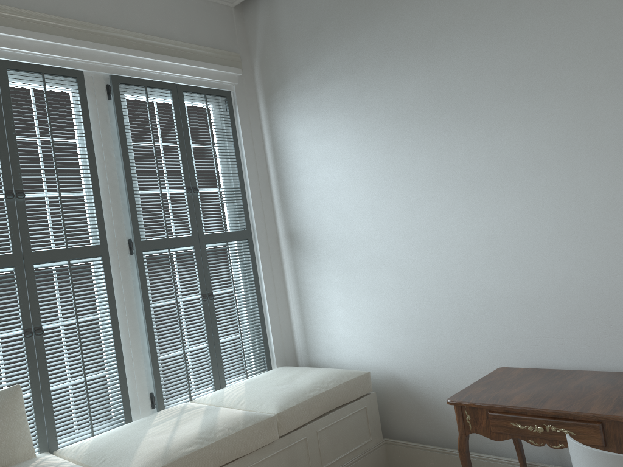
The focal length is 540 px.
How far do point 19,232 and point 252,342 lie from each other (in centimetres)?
156

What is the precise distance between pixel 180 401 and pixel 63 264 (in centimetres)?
102

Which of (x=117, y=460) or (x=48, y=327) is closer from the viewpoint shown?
(x=117, y=460)

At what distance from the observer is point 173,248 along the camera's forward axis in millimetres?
3211

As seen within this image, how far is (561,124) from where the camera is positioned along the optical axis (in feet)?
8.12

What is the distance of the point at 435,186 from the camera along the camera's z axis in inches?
116

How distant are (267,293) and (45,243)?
1.50 meters

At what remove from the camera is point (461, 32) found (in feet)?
9.09

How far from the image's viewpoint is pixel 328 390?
9.62 ft

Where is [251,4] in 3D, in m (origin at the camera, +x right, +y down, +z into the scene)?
(-0.43, -1.63, 3.83)

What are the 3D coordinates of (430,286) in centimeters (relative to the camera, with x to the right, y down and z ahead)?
(67, 30, 302)

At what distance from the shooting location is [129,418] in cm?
289

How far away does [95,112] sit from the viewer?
9.98ft

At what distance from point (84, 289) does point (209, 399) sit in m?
0.94

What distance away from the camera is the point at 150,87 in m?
3.25

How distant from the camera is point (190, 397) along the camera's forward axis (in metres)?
3.17

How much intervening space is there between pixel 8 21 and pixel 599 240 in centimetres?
304

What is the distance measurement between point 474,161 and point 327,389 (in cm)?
144

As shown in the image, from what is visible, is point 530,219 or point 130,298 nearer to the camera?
point 530,219

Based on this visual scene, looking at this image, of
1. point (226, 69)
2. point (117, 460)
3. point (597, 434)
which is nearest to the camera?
point (597, 434)

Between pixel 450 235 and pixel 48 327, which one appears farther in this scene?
pixel 450 235

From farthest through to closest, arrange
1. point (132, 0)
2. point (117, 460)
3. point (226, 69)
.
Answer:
point (226, 69) > point (132, 0) > point (117, 460)

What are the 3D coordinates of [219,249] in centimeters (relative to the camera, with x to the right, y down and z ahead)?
(-59, 10, 345)
